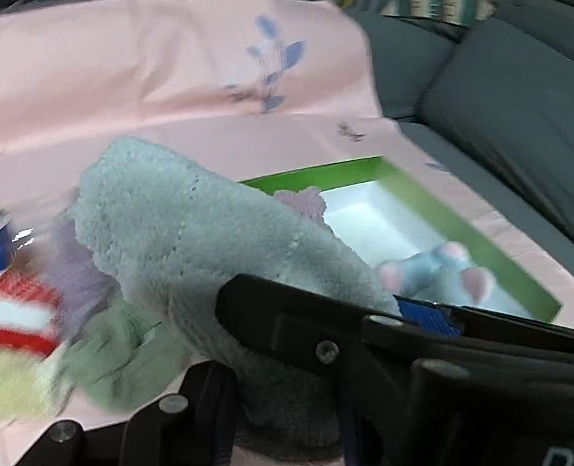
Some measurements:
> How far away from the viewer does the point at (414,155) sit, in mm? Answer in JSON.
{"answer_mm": 677}
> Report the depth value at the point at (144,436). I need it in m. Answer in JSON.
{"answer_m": 0.062}
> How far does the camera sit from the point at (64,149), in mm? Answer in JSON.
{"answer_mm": 469}
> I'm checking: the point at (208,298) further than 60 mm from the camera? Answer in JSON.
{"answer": true}
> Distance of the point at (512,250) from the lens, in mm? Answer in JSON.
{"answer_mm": 500}
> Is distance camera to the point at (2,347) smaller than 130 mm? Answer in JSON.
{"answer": false}
